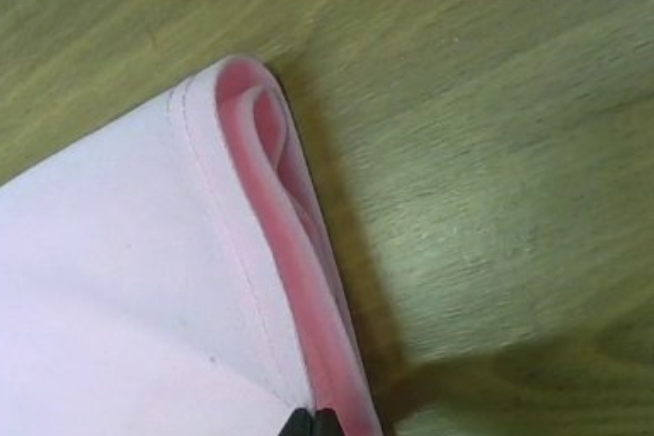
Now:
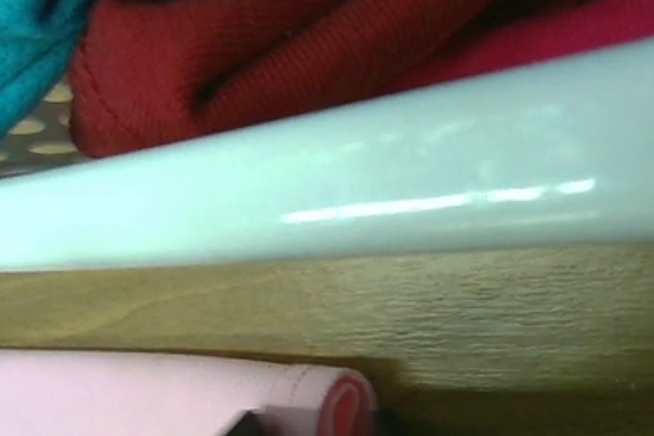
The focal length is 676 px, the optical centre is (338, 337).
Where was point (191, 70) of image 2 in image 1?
out of view
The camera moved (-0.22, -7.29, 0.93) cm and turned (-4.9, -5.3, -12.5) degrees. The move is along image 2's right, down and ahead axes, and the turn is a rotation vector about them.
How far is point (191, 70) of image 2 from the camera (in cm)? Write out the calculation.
Same point in image 1: out of view, so can't triangulate
Depth by eye ≈ 6.1 cm
